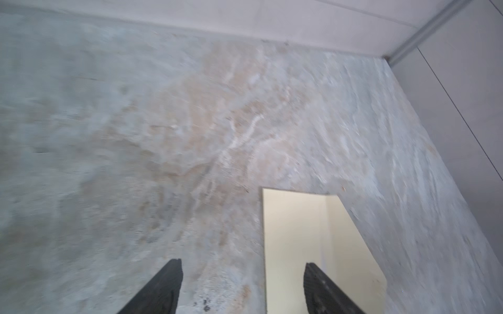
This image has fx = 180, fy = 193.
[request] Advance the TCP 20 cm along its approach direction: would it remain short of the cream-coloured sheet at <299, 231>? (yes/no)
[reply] No.
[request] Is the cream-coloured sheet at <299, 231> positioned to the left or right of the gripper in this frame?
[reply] right
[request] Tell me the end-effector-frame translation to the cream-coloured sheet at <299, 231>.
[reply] Right by 8.1 cm, down by 9.7 cm, forward by 11.8 cm.
